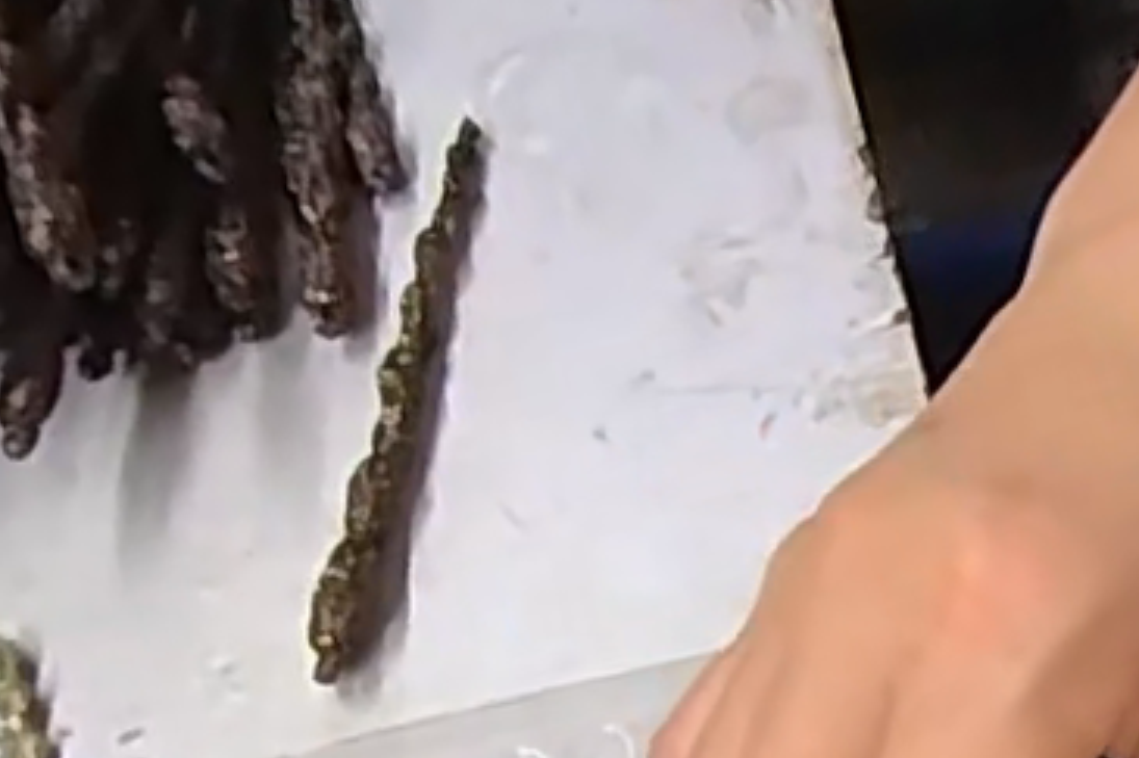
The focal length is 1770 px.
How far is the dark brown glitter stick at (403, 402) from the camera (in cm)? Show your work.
Opposite edges: (484, 137), (326, 688)
True size ≈ 11.7 cm
Size in the image = sqrt((484 - 326)^2 + (688 - 137)^2) = 573 px
Depth = focal length * true size / size in the image = 1770 * 11.7 / 573 = 36.1 cm
